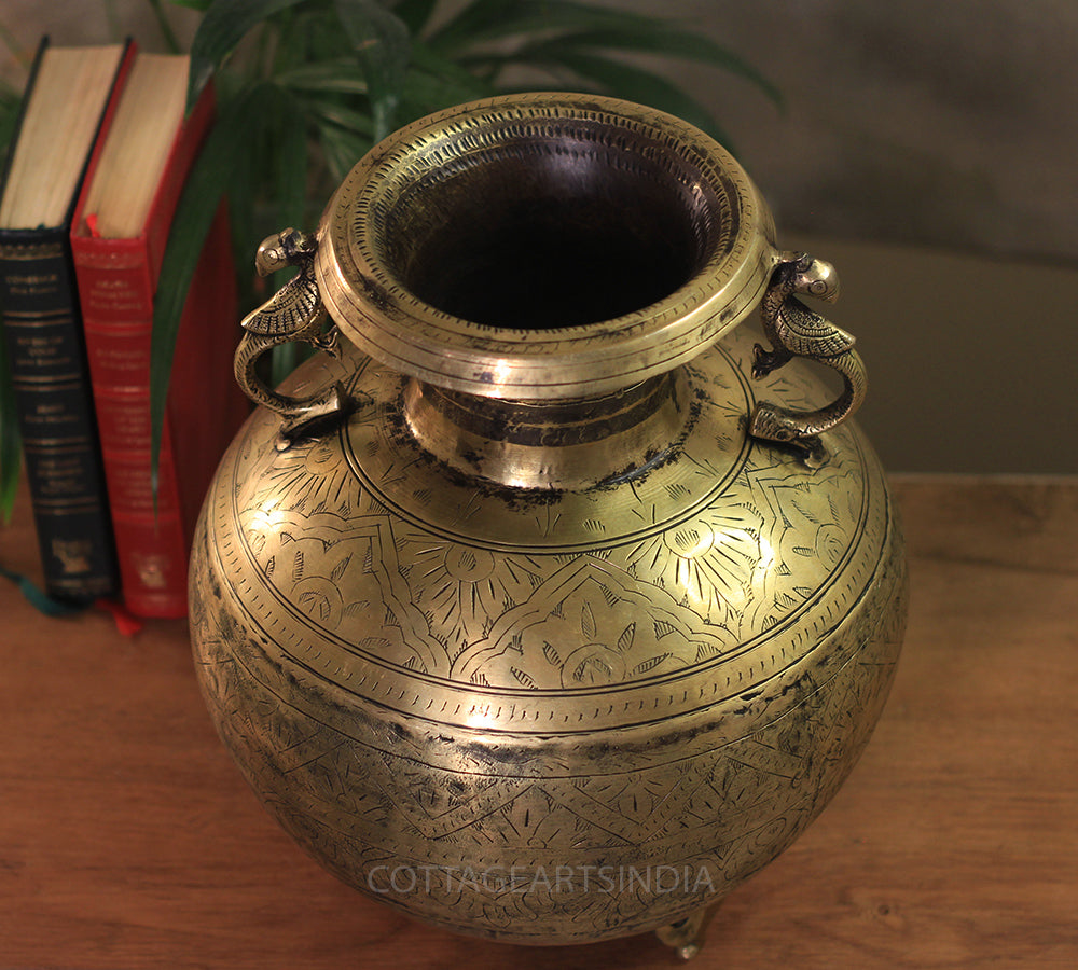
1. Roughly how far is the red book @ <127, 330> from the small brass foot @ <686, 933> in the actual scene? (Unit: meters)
Estimated: 0.331 meters.
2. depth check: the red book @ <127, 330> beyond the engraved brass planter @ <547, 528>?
yes
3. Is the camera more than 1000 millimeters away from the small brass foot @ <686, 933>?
no
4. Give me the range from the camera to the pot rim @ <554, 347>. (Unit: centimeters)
It's roughly 57.4 centimeters from the lens.
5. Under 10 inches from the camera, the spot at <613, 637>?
no
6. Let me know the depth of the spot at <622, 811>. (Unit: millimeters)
Depth: 620 millimeters.
